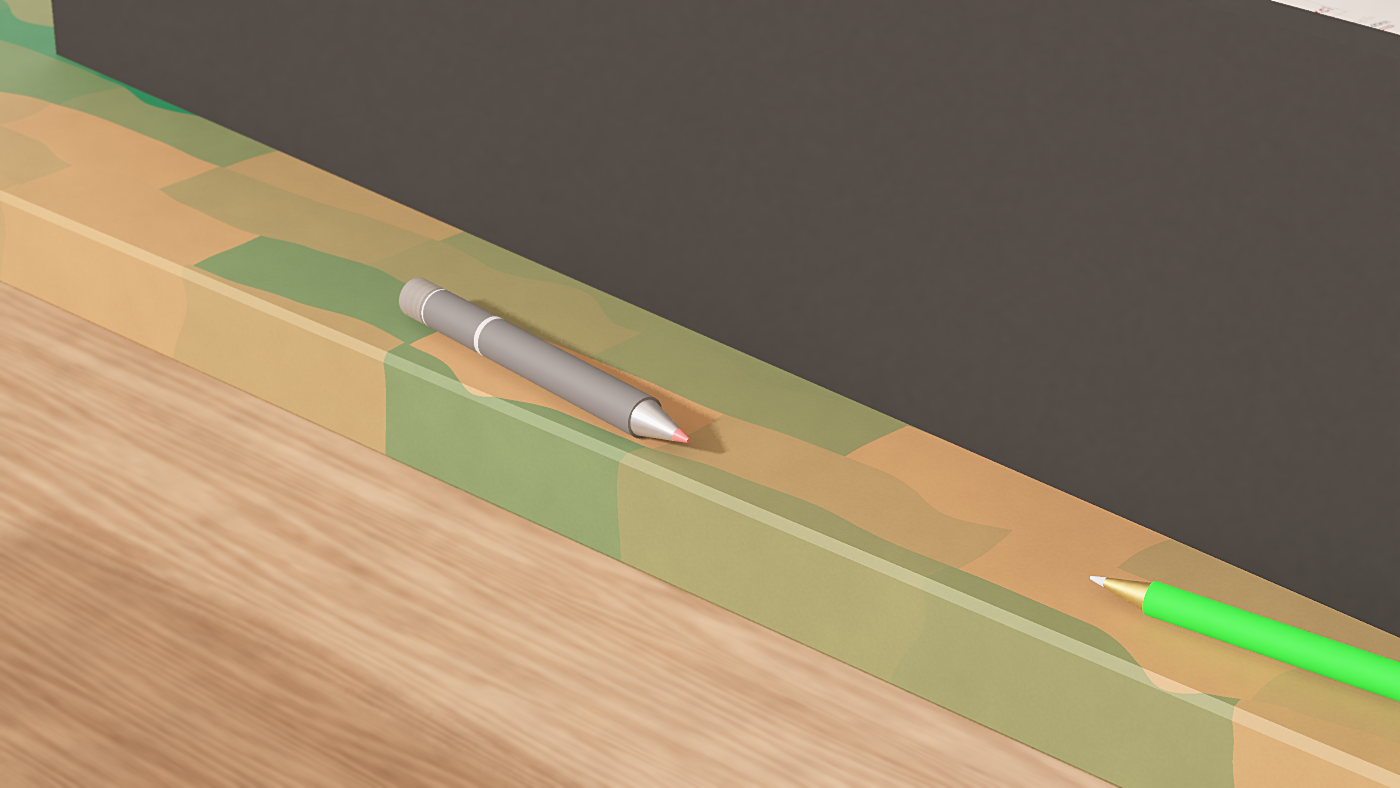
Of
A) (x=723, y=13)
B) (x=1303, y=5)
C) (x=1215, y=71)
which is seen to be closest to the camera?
(x=1215, y=71)

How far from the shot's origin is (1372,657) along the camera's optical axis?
1.756 feet

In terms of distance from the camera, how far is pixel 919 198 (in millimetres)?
620

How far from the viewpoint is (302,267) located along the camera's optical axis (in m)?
0.727

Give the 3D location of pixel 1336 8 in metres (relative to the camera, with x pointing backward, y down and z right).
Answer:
(-0.879, -0.125, 0.206)

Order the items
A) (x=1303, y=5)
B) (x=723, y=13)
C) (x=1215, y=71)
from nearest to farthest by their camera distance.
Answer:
(x=1215, y=71) → (x=723, y=13) → (x=1303, y=5)

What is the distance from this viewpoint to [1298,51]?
0.533 m

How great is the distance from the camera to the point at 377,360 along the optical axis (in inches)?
26.74

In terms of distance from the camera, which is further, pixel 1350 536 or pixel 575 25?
pixel 575 25

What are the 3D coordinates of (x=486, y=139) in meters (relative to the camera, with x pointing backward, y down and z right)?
(-0.732, -0.069, -0.058)

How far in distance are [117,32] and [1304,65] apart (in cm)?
44.4

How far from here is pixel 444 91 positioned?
0.739 m

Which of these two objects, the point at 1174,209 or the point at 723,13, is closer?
the point at 1174,209

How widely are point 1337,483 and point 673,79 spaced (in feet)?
0.662

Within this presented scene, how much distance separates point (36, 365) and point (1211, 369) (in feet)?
7.254

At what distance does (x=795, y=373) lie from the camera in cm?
66.9

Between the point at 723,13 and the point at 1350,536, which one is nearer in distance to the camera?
the point at 1350,536

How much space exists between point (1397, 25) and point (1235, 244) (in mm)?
337

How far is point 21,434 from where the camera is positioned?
2.513 m

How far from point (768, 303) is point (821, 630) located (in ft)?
0.330

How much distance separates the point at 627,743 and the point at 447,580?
29.3 centimetres

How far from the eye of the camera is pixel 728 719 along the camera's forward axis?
2083 millimetres

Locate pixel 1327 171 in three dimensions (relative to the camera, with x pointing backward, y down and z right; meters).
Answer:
(-0.536, -0.044, 0.124)
